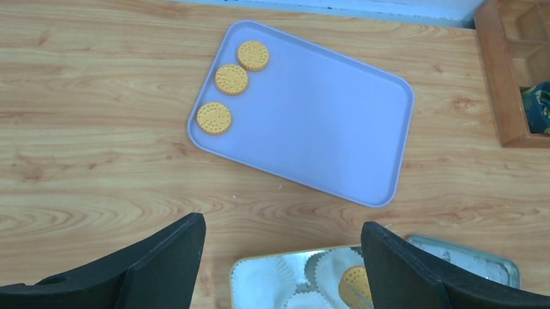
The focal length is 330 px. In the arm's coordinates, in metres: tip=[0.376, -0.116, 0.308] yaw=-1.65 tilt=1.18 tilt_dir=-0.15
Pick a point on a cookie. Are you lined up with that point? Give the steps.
Cookie: at (252, 51)
Where the gripper would land if it went straight down: (247, 263)
Gap right in the image ≈ -0.009 m
Gap up in the image ≈ 0.309 m
Image right, in the arm's axes = (cos(yaw), sin(yaw)) = (cos(-1.65), sin(-1.65)) = (-0.079, -0.997)
Image up, in the arm's axes = (-sin(yaw), cos(yaw)) = (0.997, -0.079)
Move = gap right × image right + gap up × image up = -0.009 × (-0.079, -0.997) + 0.309 × (0.997, -0.079) = (0.309, -0.015) m
Goal = tip + move = (0.376, -0.116) + (0.309, -0.015) = (0.685, -0.131) m
Length of the move = √(0.309² + (-0.015)²) = 0.309 m
Lined up (within 0.02 m)? 0.309 ≥ 0.02, so no
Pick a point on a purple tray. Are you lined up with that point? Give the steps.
Purple tray: at (321, 111)
Where the gripper would land if it went straight down: (247, 263)
Gap right in the image ≈ 0.100 m
Gap up in the image ≈ 0.225 m
Image right, in the arm's axes = (cos(yaw), sin(yaw)) = (cos(-1.65), sin(-1.65)) = (-0.079, -0.997)
Image up, in the arm's axes = (-sin(yaw), cos(yaw)) = (0.997, -0.079)
Move = gap right × image right + gap up × image up = 0.100 × (-0.079, -0.997) + 0.225 × (0.997, -0.079) = (0.216, -0.117) m
Goal = tip + move = (0.376, -0.116) + (0.216, -0.117) = (0.592, -0.233) m
Length of the move = √(0.216² + (-0.117)²) = 0.246 m
Lined up (within 0.02 m)? 0.246 ≥ 0.02, so no
